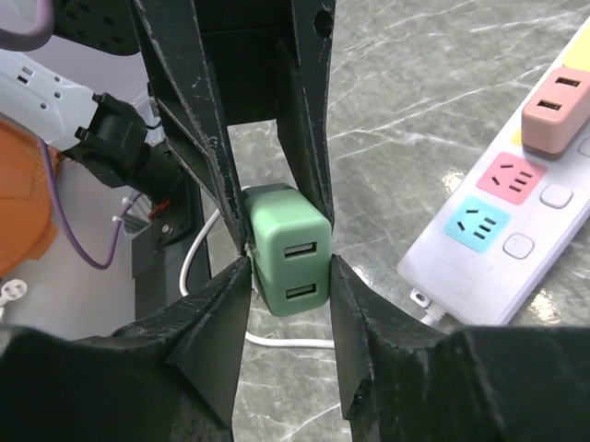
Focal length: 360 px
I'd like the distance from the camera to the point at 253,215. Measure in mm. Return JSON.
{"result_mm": 136}

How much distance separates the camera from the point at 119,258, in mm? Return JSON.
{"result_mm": 517}

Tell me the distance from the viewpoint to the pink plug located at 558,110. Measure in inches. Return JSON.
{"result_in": 8.4}

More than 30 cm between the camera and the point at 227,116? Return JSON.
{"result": false}

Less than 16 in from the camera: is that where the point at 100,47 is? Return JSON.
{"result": true}

